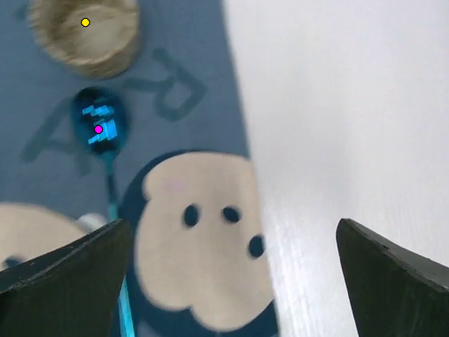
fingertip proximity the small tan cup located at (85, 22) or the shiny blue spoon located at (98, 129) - The shiny blue spoon
